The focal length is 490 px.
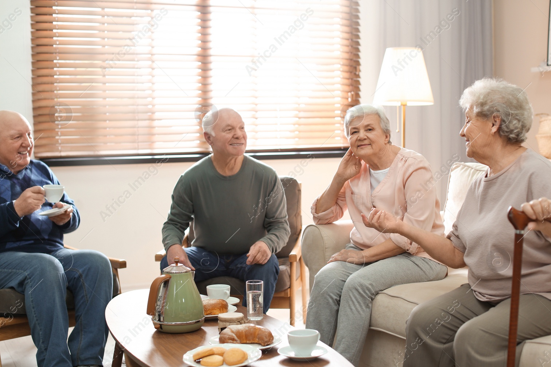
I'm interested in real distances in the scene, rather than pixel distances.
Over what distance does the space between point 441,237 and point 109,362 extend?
165 centimetres

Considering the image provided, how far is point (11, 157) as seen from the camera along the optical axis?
89.7 inches

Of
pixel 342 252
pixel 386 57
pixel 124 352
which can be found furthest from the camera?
pixel 386 57

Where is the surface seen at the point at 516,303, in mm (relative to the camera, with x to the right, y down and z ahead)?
(576, 286, 1163)

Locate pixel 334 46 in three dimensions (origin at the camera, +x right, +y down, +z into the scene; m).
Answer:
(0.46, -1.06, 3.79)

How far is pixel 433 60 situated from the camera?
3912 millimetres

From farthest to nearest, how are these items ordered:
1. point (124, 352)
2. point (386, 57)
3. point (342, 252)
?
point (386, 57)
point (342, 252)
point (124, 352)

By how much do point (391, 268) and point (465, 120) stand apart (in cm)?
256

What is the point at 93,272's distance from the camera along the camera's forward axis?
218 cm

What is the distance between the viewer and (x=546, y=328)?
138 cm

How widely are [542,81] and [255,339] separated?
3200 millimetres

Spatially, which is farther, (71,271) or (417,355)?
(71,271)

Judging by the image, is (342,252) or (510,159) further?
(342,252)

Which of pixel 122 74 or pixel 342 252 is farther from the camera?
pixel 122 74

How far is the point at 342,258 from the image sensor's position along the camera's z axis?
2.08 m

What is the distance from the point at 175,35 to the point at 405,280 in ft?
8.00

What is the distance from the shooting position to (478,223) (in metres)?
1.56

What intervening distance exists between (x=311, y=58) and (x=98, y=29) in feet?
5.00

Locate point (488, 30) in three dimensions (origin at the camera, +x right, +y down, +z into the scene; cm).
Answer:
(171, -123, 392)

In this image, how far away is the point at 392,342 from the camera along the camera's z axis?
1.81 metres

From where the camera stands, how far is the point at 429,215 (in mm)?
1972

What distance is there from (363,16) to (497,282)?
110 inches

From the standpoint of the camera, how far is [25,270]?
6.65 ft
